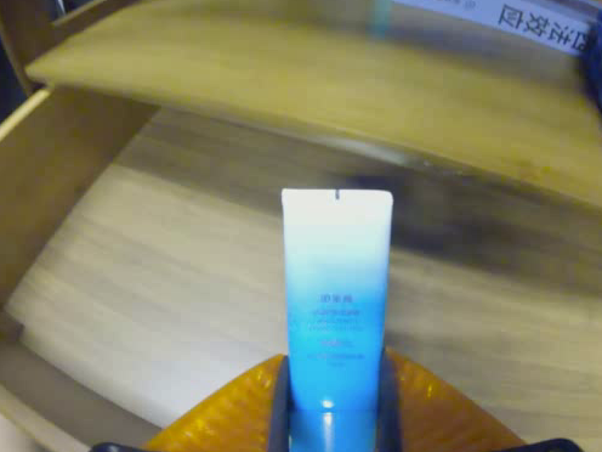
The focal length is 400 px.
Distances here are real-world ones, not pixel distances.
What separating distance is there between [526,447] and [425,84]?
0.619 ft

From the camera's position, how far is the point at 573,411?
17.8cm

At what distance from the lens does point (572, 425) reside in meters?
0.172

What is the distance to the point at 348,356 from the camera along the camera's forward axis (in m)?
0.126

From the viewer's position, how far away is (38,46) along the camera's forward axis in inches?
8.29

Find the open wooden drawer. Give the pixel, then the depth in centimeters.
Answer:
[132, 281], 23.3 centimeters

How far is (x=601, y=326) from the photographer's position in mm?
209

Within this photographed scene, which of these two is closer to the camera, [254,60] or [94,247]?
[254,60]

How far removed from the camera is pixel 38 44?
0.687 ft

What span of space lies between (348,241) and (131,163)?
0.748ft

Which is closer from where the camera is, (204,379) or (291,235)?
(291,235)

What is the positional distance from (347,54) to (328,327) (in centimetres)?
16.9

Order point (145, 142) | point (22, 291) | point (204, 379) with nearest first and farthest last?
point (204, 379) → point (22, 291) → point (145, 142)

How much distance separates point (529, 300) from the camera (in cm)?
22.4

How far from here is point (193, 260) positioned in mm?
242

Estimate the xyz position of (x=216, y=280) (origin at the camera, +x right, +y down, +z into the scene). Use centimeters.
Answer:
(-5.1, 3.7, 23.4)

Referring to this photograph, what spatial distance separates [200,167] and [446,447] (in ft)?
0.844

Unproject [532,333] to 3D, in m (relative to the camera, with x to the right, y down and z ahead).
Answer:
(0.143, 0.080, 0.211)
